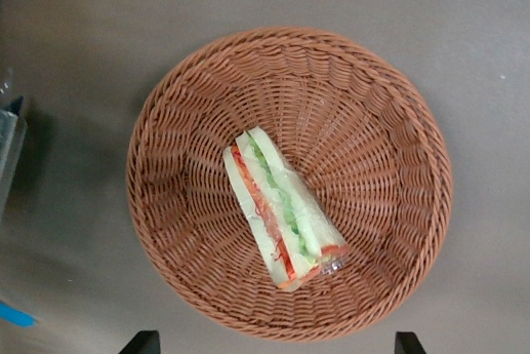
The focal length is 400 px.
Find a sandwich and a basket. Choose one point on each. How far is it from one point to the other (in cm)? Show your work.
Sandwich: pixel (282, 209), depth ~ 32.0 cm
Basket: pixel (174, 112), depth ~ 35.5 cm
Difference across the image ~ 13.2 cm
Depth difference = 35.5 - 32.0 = 3.5 cm
Distance = sqrt(difference across the image**2 + depth difference**2) = sqrt(13.2**2 + 3.5**2) = 13.7 cm
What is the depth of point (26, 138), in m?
0.42
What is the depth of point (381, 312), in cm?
38.0
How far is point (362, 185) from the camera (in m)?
0.38
